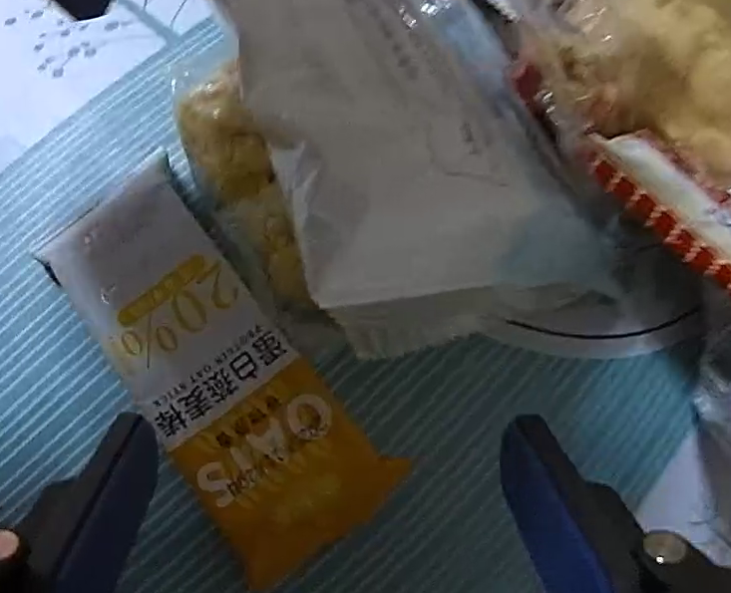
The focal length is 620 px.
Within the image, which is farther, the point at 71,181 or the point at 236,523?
the point at 71,181

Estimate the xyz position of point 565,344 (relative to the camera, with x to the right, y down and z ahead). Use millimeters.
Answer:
(61, 15, 178)

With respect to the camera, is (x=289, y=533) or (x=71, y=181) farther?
(x=71, y=181)

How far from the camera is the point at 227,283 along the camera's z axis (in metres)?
0.157

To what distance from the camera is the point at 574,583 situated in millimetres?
80

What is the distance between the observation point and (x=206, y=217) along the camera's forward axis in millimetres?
175

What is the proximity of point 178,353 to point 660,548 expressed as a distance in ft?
0.395

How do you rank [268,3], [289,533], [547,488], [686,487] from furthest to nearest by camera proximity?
[686,487] → [289,533] → [268,3] → [547,488]

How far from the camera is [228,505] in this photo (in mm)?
141

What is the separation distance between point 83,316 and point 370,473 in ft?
0.285

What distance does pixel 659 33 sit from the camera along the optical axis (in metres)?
0.168

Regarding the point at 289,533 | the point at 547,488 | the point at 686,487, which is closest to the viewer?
the point at 547,488

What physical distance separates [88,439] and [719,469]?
194mm

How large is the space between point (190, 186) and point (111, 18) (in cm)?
8.6

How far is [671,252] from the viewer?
0.191 metres

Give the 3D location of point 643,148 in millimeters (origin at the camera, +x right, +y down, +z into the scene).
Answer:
(77, -39, 151)

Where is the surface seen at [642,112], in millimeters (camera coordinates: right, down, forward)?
(90, -58, 175)

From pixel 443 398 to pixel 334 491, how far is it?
0.138 ft

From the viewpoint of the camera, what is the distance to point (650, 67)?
6.70 inches

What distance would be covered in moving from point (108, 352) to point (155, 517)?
0.047 metres

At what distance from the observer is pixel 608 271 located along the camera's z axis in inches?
7.05

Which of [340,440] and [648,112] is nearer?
[340,440]

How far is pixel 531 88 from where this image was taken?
0.533ft
